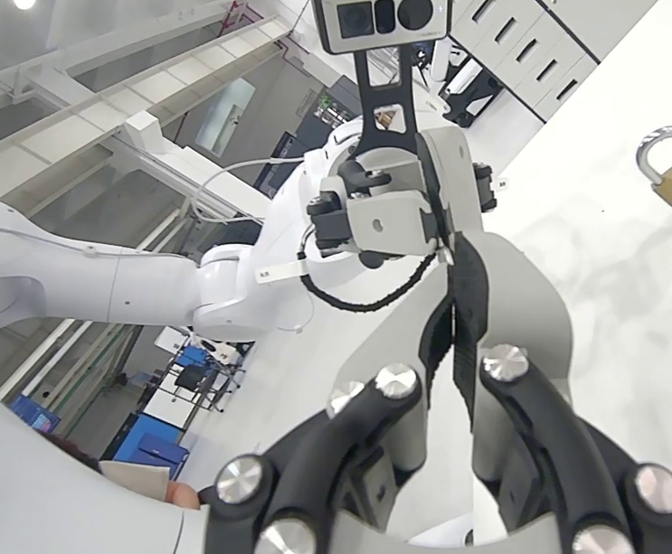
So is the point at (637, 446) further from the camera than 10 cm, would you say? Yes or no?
Yes
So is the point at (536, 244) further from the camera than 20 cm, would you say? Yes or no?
Yes
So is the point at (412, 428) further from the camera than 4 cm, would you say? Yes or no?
Yes
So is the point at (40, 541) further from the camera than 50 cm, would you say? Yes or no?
No
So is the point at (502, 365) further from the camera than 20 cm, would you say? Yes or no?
No
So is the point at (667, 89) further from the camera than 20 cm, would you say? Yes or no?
Yes
